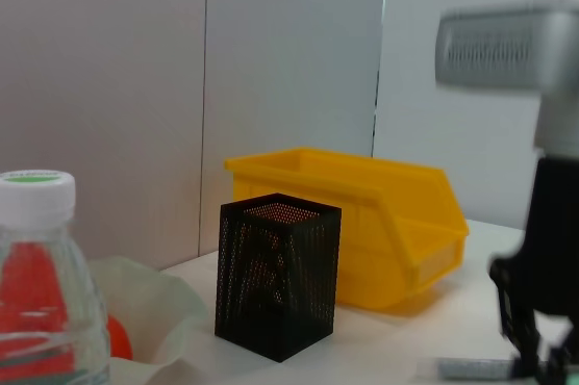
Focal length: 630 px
Does the pen holder at column 276, row 273 measure less than 6 centimetres from side to side? (yes/no)
No

Of the two, the pen holder at column 276, row 273 and the trash can at column 354, row 227, which is closest to the camera?
The pen holder

Length of the pen holder at column 276, row 273 (longest side)? Say it as you would aloud.
Fourteen centimetres

